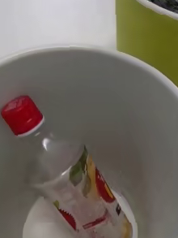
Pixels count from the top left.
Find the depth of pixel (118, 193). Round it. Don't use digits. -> Forty-one centimetres
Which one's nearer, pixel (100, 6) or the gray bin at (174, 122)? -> The gray bin at (174, 122)
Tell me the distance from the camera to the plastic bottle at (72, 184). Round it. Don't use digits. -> Thirty centimetres
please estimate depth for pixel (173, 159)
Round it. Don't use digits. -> Twenty-seven centimetres
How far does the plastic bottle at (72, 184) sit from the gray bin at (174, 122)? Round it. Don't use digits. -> Eleven centimetres
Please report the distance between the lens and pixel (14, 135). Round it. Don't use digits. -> Thirty-two centimetres
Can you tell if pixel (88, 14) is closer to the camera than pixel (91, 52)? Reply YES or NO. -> NO
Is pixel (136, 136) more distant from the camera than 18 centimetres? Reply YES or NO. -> YES
